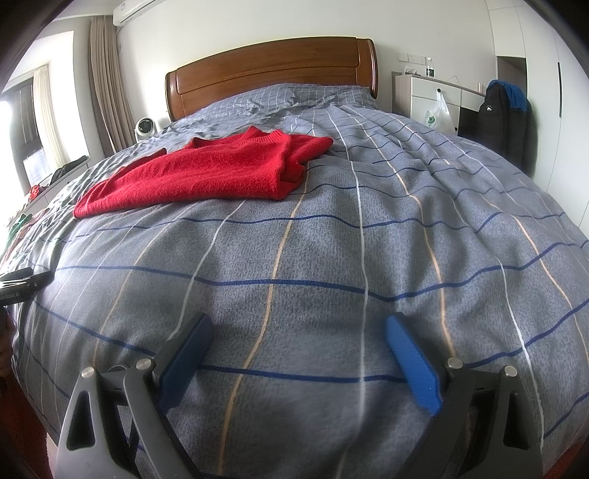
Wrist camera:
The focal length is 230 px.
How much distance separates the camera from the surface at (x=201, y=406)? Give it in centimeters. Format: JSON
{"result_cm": 7.0}

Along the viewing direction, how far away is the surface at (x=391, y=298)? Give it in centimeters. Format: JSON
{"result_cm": 10.3}

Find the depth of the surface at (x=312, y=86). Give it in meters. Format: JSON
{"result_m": 1.240}

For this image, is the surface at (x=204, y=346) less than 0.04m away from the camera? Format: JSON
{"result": false}

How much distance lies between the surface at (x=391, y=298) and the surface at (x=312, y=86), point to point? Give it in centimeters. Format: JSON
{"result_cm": 162.6}

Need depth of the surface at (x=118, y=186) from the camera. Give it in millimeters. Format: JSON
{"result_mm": 251}

